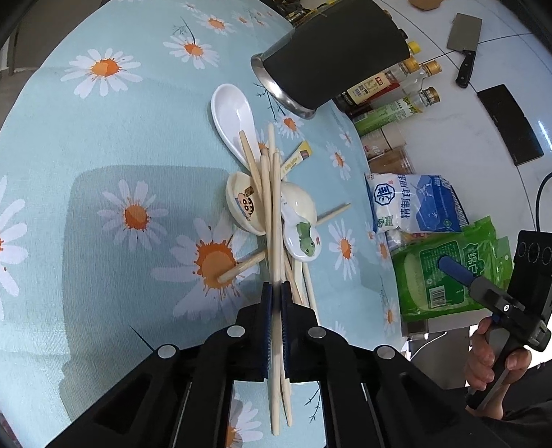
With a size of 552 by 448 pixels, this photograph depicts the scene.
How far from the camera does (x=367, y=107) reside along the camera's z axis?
0.408 meters

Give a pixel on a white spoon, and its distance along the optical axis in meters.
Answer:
(230,112), 0.153 meters

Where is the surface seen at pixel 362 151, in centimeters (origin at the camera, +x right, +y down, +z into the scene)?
(16.4, -13.9, 38.6)

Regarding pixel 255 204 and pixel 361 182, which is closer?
pixel 255 204

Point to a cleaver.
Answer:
(464, 44)

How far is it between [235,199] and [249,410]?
130mm

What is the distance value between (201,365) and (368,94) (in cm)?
47.8

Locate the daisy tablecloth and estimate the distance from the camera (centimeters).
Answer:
(108, 166), 8.9 centimeters

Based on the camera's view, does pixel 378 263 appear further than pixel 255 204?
Yes

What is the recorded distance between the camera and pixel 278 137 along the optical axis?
0.668 feet

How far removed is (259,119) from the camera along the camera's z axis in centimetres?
19.2

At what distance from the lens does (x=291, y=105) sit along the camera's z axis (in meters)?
0.239

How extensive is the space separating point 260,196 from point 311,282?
0.078 metres

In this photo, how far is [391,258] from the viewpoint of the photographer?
0.349 m

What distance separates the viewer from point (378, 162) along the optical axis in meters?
0.372

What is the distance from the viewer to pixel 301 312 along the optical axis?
0.092 m

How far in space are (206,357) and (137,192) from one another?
0.283 feet

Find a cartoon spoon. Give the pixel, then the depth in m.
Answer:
(243, 205), 0.129 m

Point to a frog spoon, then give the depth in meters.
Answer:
(302, 241), 0.140 meters

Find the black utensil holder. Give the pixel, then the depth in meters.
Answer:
(331, 51), 0.175 meters

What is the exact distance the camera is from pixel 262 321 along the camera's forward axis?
8.4 cm

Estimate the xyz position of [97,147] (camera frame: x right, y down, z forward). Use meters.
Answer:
(-0.095, -0.042, 0.085)

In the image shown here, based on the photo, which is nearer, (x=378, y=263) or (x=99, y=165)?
(x=99, y=165)
